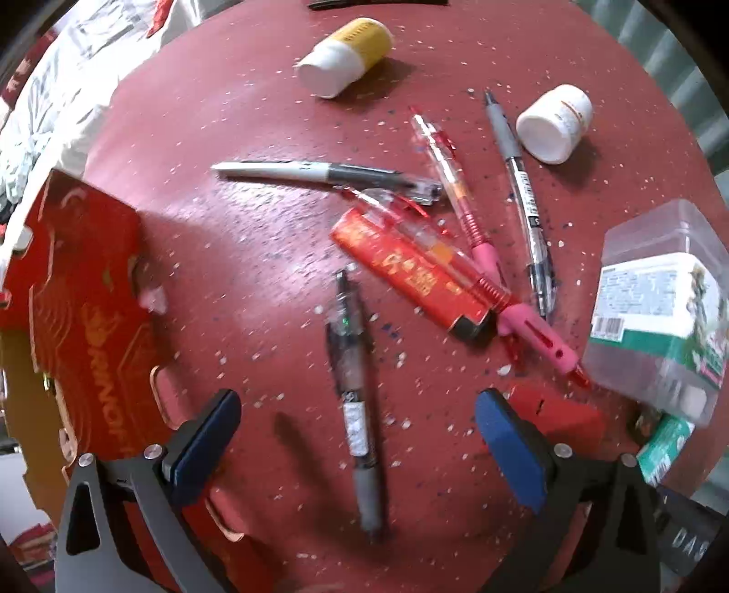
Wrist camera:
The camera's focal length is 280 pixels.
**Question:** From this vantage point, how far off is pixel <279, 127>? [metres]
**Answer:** around 0.137 metres

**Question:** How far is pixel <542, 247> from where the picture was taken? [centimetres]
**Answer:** around 10.4 centimetres

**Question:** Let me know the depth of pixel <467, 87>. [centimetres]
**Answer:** around 12.3 centimetres

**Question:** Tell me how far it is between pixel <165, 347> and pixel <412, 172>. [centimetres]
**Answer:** around 16.7 centimetres

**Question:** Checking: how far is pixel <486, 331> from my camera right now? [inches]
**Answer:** around 4.5 inches

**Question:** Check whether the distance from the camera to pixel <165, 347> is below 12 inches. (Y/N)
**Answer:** Y

